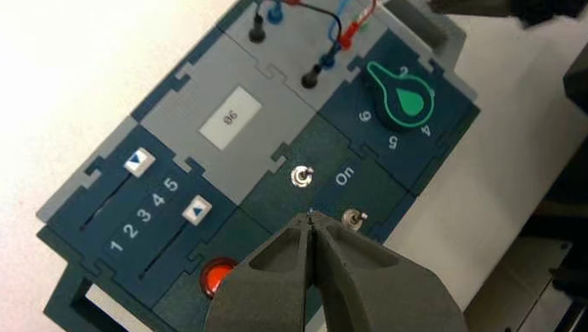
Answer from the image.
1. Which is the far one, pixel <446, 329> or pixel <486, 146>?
pixel <486, 146>
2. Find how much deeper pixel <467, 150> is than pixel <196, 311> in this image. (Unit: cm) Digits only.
14.2
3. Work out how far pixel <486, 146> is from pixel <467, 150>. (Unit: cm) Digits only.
2.4
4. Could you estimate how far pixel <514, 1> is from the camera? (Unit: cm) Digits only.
25.1
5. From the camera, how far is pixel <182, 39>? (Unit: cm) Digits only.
37.8
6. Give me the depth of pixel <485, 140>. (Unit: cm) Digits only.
42.1
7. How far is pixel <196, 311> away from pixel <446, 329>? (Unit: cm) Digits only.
24.1
